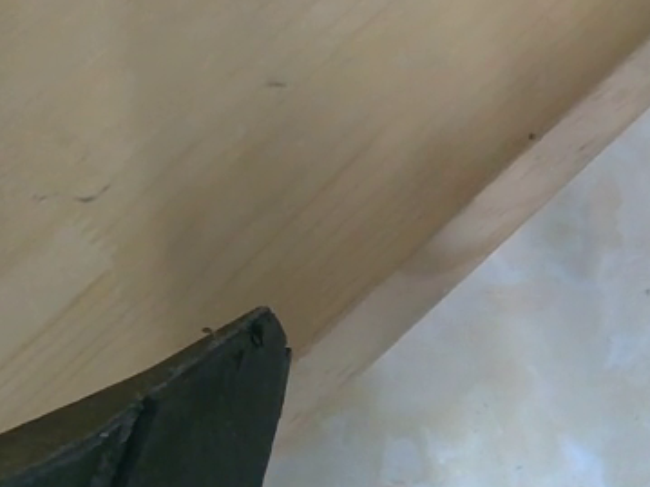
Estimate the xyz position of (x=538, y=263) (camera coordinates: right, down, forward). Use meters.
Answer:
(0.077, 0.007, 0.277)

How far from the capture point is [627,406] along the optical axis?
27.1 cm

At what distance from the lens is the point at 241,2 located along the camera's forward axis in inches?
11.29

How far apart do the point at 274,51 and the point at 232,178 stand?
0.154 ft

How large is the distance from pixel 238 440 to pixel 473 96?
0.18m

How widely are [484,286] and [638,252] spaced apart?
0.194 ft

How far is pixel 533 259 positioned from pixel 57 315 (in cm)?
16.2

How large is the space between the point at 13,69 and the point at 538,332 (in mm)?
201

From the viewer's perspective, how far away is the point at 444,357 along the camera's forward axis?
0.911 ft

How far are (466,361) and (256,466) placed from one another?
150 millimetres

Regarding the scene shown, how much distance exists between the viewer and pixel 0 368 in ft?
0.94

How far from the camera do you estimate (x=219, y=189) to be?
28.3 centimetres

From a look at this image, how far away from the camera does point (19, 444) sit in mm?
96

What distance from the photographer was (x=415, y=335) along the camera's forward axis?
27.9 cm

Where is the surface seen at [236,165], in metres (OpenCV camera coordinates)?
(-0.029, -0.027, 0.283)

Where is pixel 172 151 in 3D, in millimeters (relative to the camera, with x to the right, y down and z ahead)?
(-50, -32, 286)

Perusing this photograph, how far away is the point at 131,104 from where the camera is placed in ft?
0.94

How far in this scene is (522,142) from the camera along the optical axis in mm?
274
